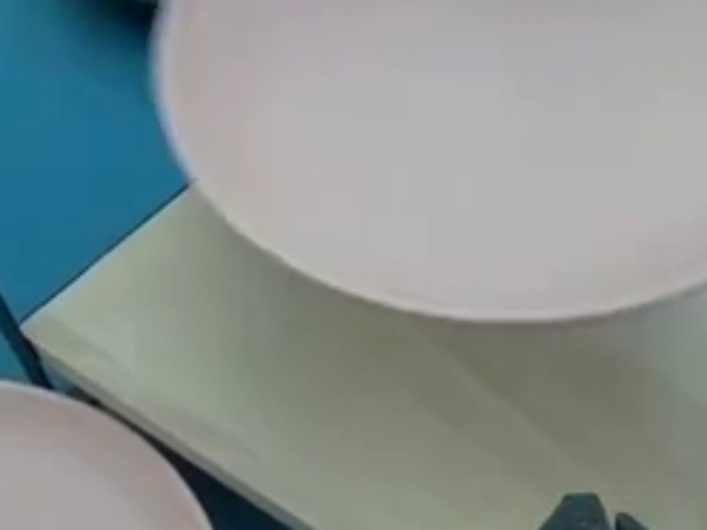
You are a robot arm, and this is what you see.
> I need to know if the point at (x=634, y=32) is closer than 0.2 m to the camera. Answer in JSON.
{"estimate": false}
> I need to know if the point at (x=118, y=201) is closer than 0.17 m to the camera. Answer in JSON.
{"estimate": false}
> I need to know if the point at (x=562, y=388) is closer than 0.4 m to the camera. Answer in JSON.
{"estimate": true}
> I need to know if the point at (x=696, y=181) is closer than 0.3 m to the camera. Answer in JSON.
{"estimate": true}
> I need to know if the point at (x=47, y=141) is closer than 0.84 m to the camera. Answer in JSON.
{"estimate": true}
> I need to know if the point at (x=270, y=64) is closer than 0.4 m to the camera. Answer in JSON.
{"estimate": true}
